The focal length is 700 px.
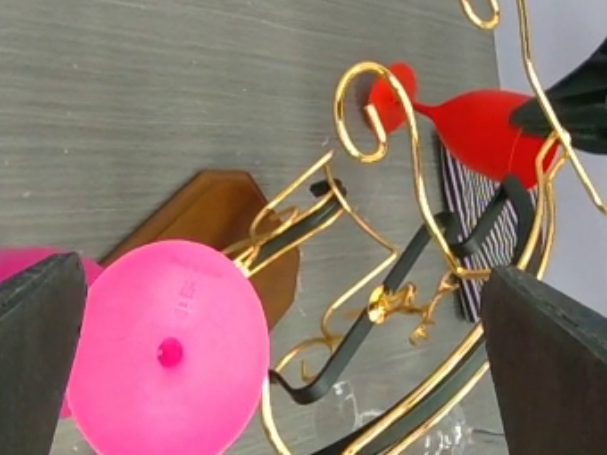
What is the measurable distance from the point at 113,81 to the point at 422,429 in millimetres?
346

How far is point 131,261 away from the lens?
0.221 metres

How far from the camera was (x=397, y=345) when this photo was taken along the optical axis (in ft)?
2.319

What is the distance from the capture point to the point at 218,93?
0.580m

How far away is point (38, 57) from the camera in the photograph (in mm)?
476

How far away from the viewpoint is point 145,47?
53.6 cm

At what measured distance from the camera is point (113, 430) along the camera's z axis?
0.700ft

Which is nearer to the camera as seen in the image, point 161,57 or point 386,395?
point 161,57

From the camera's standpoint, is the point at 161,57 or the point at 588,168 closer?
the point at 161,57

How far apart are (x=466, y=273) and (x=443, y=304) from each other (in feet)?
1.387

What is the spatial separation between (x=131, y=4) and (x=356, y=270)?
12.48 inches

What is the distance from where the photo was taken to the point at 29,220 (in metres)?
0.462

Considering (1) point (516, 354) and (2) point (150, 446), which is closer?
(1) point (516, 354)

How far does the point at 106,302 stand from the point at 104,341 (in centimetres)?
1.2

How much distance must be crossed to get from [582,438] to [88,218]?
0.436 m

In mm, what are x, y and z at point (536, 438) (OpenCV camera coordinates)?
(39, 35, 118)

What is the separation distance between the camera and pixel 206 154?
566 mm

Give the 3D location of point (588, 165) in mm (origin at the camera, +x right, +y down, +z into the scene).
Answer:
(355, -79, 874)

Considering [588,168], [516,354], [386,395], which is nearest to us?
[516,354]

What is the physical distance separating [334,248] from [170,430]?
1.442 ft

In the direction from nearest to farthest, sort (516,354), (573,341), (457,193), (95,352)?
(573,341)
(516,354)
(95,352)
(457,193)

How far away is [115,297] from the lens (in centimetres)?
21.8

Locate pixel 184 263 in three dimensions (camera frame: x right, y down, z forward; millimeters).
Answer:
(-40, 12, 233)
